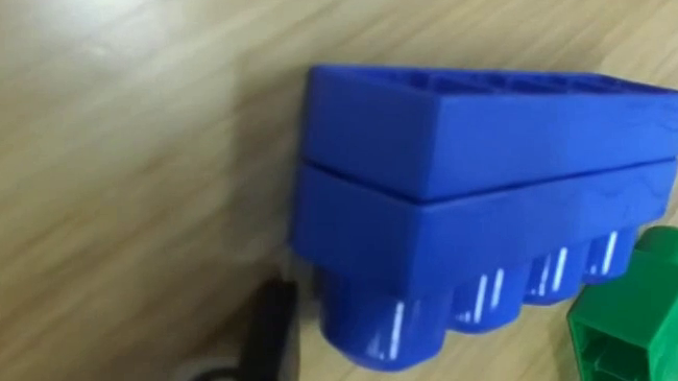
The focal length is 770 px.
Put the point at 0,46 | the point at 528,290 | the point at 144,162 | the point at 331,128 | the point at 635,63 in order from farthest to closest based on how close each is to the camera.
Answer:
the point at 635,63
the point at 528,290
the point at 331,128
the point at 144,162
the point at 0,46

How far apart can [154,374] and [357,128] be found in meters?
0.06

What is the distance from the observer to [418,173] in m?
0.14

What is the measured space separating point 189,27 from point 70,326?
0.176 ft

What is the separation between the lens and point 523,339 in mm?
269

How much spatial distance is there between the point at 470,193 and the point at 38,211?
0.08 metres

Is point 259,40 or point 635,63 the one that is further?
point 635,63

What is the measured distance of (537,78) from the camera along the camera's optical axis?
0.20 m

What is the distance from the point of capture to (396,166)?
142 millimetres

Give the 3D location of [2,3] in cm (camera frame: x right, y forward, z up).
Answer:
(-4.5, 10.7, 2.5)

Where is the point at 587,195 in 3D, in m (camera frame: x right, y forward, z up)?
(0.059, 0.180, -0.001)

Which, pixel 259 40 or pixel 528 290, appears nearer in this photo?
pixel 259 40

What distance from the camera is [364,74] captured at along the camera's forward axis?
156mm

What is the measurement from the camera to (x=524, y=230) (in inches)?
6.48

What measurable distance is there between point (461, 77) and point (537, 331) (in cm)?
13.8

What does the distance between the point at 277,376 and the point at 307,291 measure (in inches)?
1.93

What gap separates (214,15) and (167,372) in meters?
0.07

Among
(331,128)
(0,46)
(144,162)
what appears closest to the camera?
(0,46)

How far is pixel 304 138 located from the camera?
156mm

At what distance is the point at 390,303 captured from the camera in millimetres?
152

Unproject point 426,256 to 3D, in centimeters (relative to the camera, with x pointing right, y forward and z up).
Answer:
(1.7, 14.4, -1.3)

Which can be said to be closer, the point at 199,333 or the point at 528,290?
the point at 199,333

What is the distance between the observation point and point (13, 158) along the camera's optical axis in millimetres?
113
